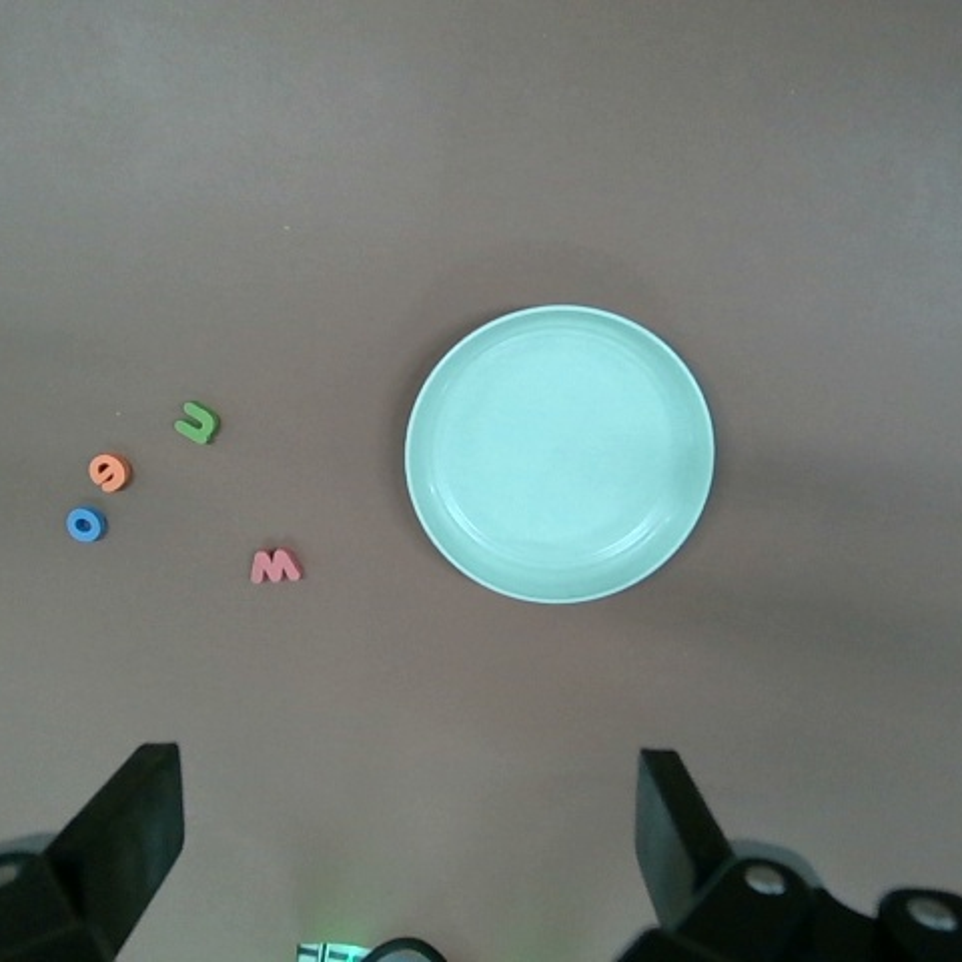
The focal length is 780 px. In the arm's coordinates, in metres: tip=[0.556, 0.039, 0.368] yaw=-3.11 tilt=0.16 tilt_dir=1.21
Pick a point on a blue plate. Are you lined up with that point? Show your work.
Blue plate: pixel (558, 441)
Spot straight below the gripper: (480, 429)
Offset right in the image ~ 0.051 m
Offset up in the image ~ -0.009 m
Image right, in the arm's axes = (cos(yaw), sin(yaw)) = (cos(-3.11), sin(-3.11)) = (-1.000, -0.032)
Image up, in the arm's axes = (-sin(yaw), cos(yaw)) = (0.032, -1.000)
Move = offset right * image right + offset up * image up = 0.051 * (-1.000, -0.032) + (-0.009) * (0.032, -1.000) = (-0.051, 0.007) m
Goal = tip + move = (0.556, 0.039) + (-0.051, 0.007) = (0.505, 0.046) m
Distance to move = sqrt((-0.051)**2 + 0.007**2) = 0.051 m
Lined up (within 0.02 m)? 0.051 >= 0.02, so no
